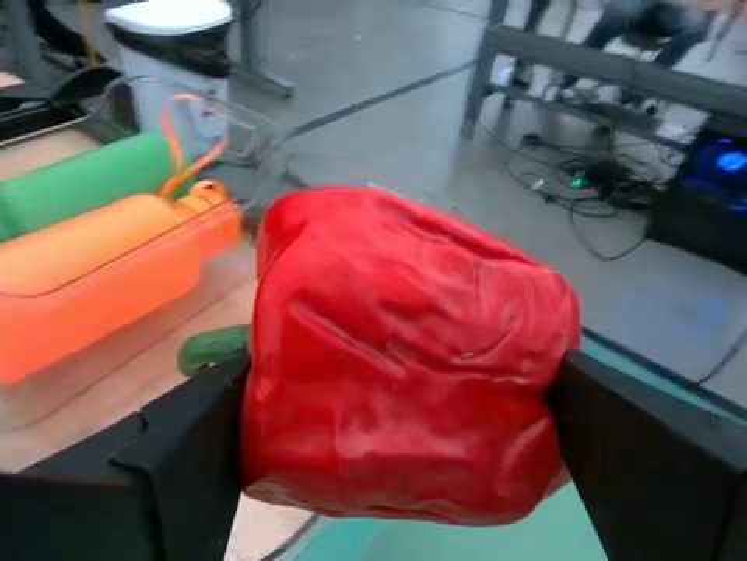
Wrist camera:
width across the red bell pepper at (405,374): 5.2 centimetres.
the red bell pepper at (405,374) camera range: 7.7 centimetres.
